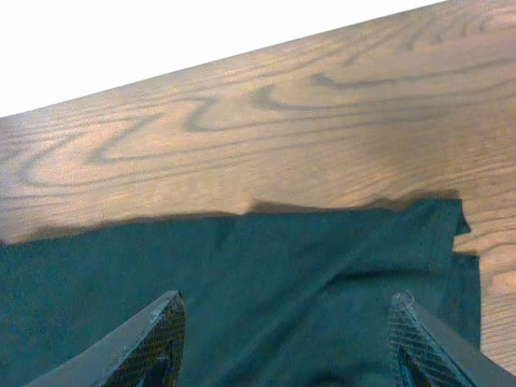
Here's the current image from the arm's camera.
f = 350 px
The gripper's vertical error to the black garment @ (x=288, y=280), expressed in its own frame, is 16 cm down.
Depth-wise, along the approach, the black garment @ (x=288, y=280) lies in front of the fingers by 22 cm.
